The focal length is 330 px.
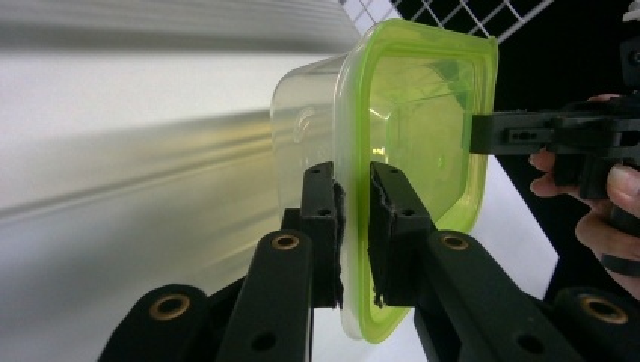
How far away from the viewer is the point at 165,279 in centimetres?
15.8

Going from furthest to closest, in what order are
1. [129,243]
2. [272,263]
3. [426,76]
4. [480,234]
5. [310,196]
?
[480,234]
[426,76]
[129,243]
[310,196]
[272,263]

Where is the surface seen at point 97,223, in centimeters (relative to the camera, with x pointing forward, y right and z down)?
(15.2, -10.4, 2.0)

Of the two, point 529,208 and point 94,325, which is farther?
point 529,208

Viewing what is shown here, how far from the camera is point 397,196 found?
8.5 centimetres

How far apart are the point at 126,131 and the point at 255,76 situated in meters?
0.103

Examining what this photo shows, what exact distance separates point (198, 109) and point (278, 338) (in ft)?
0.575

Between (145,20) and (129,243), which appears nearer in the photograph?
(129,243)

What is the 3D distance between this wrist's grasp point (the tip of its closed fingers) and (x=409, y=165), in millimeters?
90

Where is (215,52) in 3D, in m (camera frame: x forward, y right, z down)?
(0.224, -0.071, -0.088)

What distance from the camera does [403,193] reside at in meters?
0.087

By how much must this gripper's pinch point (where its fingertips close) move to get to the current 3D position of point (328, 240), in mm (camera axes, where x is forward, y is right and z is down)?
(-35, -8, 8)

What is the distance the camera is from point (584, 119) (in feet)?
0.565

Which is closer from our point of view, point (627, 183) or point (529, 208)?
point (627, 183)

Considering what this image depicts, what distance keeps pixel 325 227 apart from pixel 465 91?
157 mm

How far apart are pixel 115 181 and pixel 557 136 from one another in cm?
23.2

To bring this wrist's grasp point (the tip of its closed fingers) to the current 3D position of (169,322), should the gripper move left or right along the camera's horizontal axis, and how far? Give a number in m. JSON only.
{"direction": "left", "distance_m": 0.035}

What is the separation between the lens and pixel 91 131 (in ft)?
0.507

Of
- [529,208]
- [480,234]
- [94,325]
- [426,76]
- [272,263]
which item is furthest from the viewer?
[529,208]

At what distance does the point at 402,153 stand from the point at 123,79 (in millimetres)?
159

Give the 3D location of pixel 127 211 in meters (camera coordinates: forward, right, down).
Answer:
(0.162, -0.095, 0.016)

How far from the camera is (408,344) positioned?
0.746 ft

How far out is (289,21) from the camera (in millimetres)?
293

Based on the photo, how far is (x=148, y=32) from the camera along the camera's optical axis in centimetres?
19.9

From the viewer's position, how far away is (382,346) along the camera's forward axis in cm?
21.3

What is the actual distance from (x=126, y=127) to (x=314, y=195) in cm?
12.9

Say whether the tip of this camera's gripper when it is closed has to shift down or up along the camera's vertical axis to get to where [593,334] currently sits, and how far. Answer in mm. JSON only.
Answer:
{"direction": "down", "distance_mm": 17}
